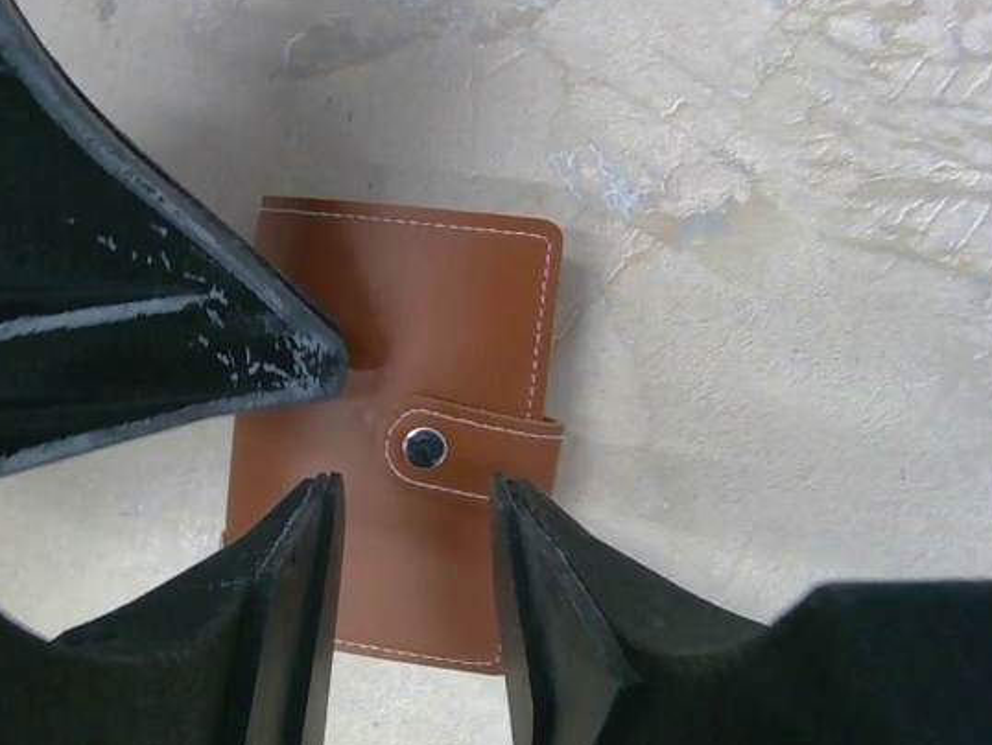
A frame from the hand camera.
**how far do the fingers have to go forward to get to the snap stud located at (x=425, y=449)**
1.9cm.

